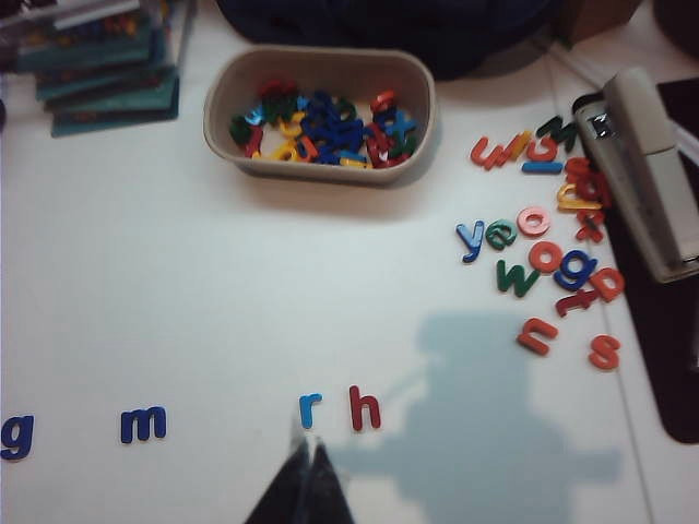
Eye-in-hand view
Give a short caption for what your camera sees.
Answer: Colorful plastic letters on a white table
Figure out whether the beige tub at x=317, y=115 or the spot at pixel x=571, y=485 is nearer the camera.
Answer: Pretty sure it's the spot at pixel x=571, y=485.
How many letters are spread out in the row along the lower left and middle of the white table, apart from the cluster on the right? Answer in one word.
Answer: Four
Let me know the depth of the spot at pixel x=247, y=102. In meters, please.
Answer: Roughly 0.453 m.
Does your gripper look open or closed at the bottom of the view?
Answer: It looks closed
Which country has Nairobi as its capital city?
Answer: Kenya
